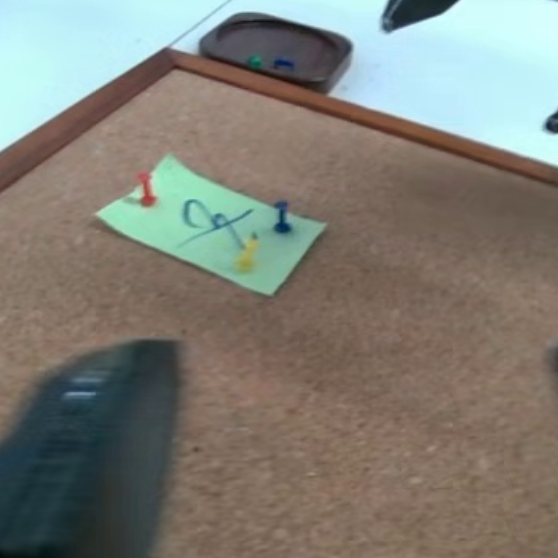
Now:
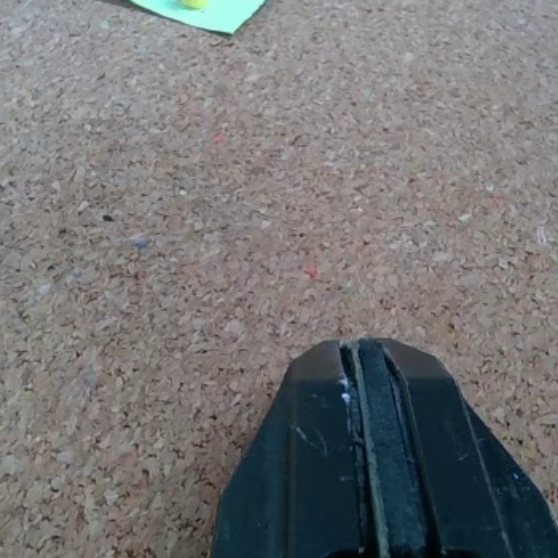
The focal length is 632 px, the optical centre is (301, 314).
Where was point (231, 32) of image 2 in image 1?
[271, 294]
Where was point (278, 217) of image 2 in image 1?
[307, 448]
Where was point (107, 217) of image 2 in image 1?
[196, 447]
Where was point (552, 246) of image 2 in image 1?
[489, 470]
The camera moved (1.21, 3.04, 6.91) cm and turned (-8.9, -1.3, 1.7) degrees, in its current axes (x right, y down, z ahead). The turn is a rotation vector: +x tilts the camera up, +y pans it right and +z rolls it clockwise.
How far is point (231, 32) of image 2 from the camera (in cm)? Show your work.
Same point in image 1: (271, 294)
Lens distortion: small
Without the rotation = (271, 294) rotated by (8.9, 1.3, -1.7) degrees = (283, 195)
Parallax in y = 195 - 32 = 163 px
Pixels from centre = 195 - 314 = -119 px
Depth = (focal length * move down - pixels from centre * move ahead) / parallax = (632 * 3.04 - (-119) * 6.91) / 163 = (1921.28 - (-822.29)) / 163 = 2743.57 / 163 = 16.8 cm
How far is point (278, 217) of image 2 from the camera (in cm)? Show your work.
Same point in image 1: (307, 448)
Lens distortion: small
Without the rotation = (307, 448) rotated by (8.9, 1.3, -1.7) degrees = (324, 348)
Parallax in y = 348 - 217 = 131 px
Pixels from centre = 348 - 314 = 34 px
Depth = (focal length * move down - pixels from centre * move ahead) / parallax = (632 * 3.04 - 34 * 6.91) / 131 = (1921.28 - 234.94) / 131 = 1686.34 / 131 = 12.9 cm
